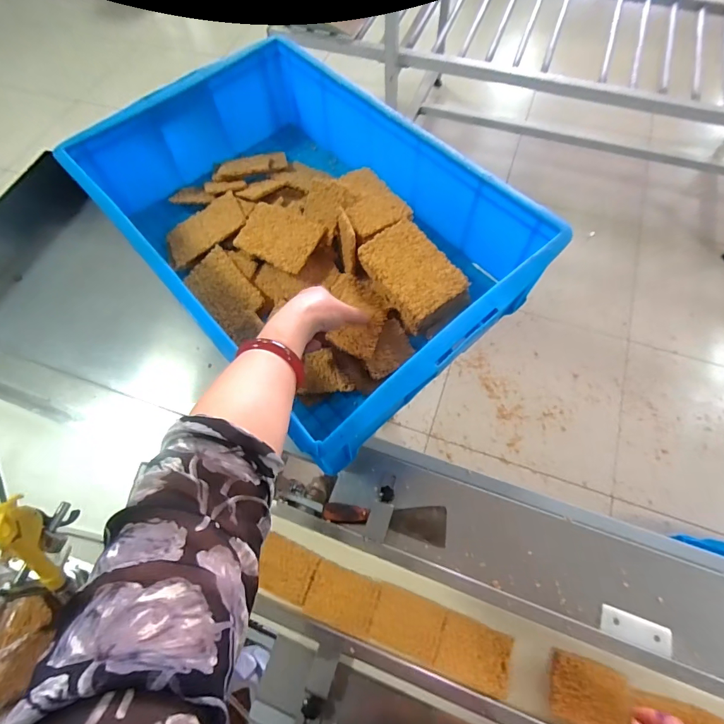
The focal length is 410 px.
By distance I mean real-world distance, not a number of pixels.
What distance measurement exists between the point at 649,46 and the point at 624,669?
1.84 m

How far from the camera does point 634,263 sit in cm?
156.3

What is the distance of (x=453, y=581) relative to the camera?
56.2cm

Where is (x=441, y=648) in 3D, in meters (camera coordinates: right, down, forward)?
(0.102, 0.365, 0.528)

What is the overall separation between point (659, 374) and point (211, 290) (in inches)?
58.54

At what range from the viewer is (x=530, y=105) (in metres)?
1.98

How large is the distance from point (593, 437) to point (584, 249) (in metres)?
0.72

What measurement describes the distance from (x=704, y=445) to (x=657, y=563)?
104.6 centimetres

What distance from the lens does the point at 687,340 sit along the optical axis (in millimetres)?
1521

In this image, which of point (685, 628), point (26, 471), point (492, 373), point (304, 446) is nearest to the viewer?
point (304, 446)

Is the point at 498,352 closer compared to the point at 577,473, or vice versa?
the point at 577,473

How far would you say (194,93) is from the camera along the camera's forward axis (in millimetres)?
699

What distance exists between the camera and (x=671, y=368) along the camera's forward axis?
143.5 cm

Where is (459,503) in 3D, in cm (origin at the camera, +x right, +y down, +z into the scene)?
(14.4, 20.9, 61.1)

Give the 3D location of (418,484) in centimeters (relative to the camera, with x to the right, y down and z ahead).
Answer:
(8.5, 18.5, 62.6)

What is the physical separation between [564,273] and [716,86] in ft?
2.50

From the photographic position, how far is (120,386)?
0.75 meters

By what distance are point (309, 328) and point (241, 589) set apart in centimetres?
25.8

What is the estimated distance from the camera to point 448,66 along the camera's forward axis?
56.34 inches

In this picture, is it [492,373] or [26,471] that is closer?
[26,471]

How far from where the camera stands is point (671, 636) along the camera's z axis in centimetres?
52.5

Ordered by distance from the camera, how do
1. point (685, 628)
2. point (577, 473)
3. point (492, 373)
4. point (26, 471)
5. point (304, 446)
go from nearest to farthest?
point (304, 446) < point (685, 628) < point (26, 471) < point (577, 473) < point (492, 373)

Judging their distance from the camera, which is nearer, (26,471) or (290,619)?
(290,619)
